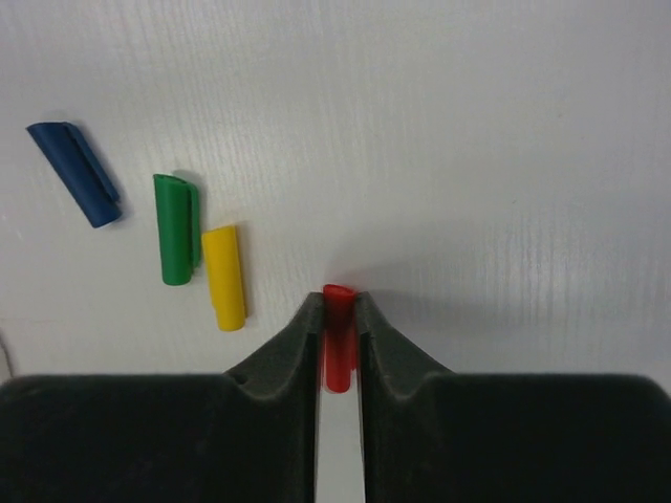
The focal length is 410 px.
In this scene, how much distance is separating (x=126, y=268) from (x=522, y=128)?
15.8 cm

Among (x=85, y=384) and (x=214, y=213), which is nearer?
(x=85, y=384)

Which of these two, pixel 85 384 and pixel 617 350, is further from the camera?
pixel 617 350

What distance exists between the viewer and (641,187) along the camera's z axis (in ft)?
0.431

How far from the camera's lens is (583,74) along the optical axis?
0.408 ft

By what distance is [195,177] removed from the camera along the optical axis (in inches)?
5.99

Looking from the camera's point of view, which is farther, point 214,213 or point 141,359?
point 141,359

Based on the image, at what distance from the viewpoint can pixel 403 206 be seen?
14.5 cm

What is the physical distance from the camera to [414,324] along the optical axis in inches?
6.20

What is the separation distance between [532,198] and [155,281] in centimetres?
14.7

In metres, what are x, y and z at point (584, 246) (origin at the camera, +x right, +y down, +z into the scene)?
(0.083, -0.004, 0.140)

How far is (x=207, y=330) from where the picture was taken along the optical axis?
0.172 metres

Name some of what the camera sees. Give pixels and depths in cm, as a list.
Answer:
- red cap (337, 346): 14.8 cm
- green cap (175, 243): 15.3 cm
- yellow cap (223, 278): 15.4 cm
- blue cap (73, 173): 14.9 cm

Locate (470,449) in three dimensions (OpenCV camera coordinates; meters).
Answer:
(0.010, 0.015, 0.031)

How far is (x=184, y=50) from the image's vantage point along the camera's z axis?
0.456 ft

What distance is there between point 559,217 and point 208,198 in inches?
4.92

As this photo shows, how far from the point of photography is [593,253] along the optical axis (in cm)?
14.0

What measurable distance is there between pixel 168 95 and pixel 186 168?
2.6 centimetres
